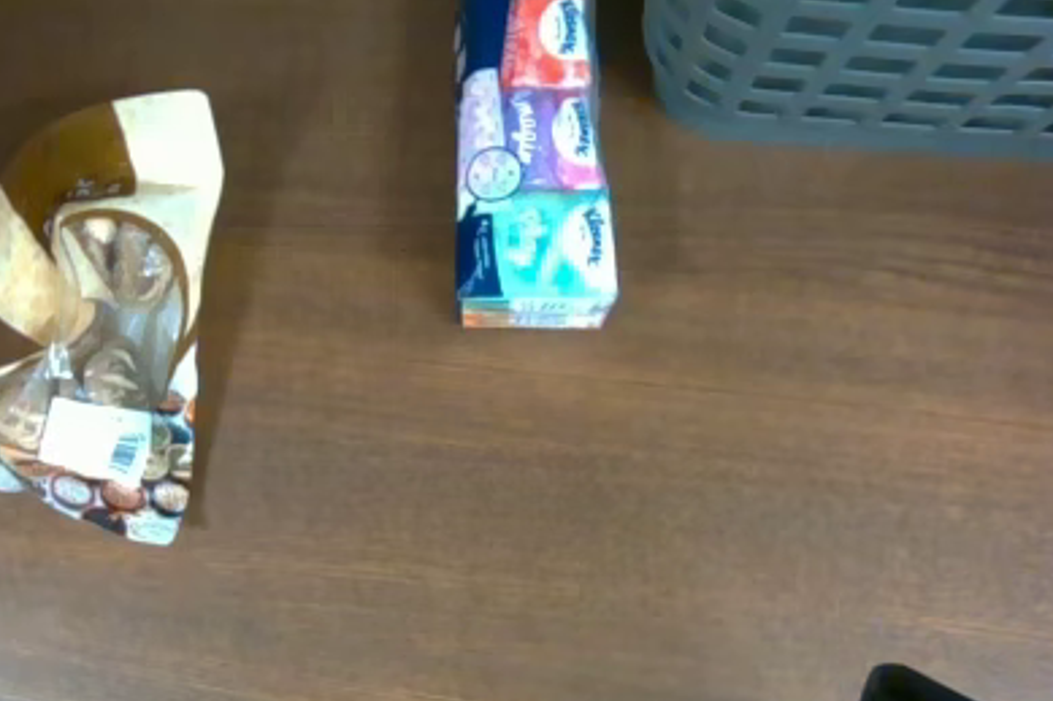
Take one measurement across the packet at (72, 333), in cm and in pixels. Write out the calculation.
Actual size ~ 19.8 cm
Opposite edges: (17, 491), (157, 95)
Apparent size = sqrt((157 - 17)**2 + (491 - 95)**2) = 420 px
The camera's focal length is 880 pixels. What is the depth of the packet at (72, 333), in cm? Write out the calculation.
Depth = focal length * actual size / apparent size = 880 * 19.8 / 420 = 41.5 cm
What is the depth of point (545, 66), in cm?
41.9
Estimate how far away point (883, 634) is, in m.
0.408
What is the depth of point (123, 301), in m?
0.428
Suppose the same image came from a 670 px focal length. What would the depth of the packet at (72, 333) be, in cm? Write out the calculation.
Depth = focal length * actual size / apparent size = 670 * 19.8 / 420 = 31.6 cm
